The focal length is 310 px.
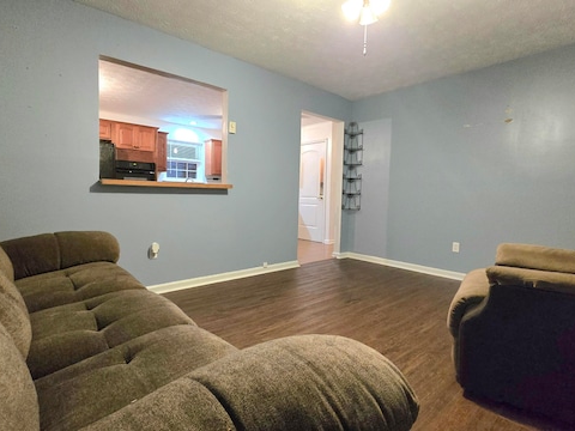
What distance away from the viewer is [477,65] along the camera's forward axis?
3.26m

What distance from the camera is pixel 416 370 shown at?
1.65m

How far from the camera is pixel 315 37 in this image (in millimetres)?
2726

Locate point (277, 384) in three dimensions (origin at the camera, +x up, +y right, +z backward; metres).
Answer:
(-0.26, -0.02, -0.47)

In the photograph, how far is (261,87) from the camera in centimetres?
343

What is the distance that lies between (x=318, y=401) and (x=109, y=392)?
20.7 inches

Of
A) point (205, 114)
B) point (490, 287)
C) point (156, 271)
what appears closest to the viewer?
point (490, 287)

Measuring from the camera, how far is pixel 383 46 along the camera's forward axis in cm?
286

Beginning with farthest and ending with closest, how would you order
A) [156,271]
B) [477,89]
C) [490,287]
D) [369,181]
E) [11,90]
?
1. [369,181]
2. [477,89]
3. [156,271]
4. [11,90]
5. [490,287]

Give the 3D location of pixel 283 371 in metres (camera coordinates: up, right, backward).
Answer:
(-0.26, -0.01, -0.50)

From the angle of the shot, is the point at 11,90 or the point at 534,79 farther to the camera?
the point at 534,79

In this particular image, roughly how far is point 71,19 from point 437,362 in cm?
341

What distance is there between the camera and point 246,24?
99.9 inches

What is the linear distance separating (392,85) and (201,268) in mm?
3197

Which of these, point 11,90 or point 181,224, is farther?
point 181,224

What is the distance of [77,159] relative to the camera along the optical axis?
235 cm

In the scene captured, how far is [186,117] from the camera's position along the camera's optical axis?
20.1 ft

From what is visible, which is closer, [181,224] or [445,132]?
[181,224]

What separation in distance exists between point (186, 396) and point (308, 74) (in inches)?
146

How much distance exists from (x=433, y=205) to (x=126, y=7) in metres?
3.65

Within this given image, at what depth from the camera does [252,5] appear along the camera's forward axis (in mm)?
2286

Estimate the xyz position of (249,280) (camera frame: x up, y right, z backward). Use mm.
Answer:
(-693, -403, -3241)

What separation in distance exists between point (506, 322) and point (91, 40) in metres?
3.23
